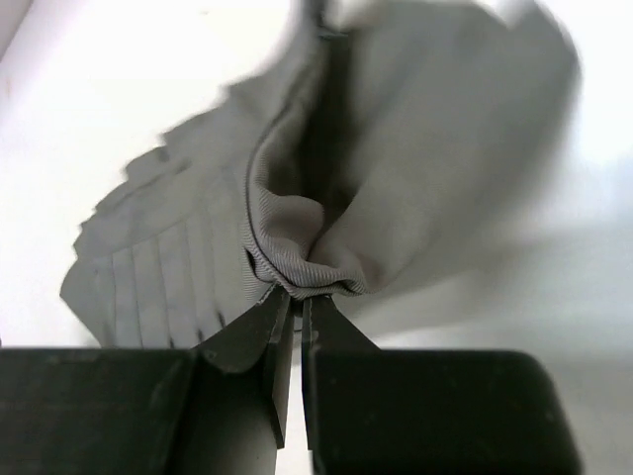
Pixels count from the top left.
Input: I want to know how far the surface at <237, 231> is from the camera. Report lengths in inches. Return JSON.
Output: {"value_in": 10.8}
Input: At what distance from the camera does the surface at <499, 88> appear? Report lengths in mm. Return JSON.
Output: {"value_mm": 198}
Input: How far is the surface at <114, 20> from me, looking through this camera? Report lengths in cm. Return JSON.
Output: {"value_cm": 43.1}
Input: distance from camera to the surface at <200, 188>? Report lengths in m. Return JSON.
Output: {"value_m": 0.306}
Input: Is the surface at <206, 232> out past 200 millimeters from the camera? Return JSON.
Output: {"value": true}
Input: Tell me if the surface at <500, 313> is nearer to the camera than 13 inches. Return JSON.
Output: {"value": true}
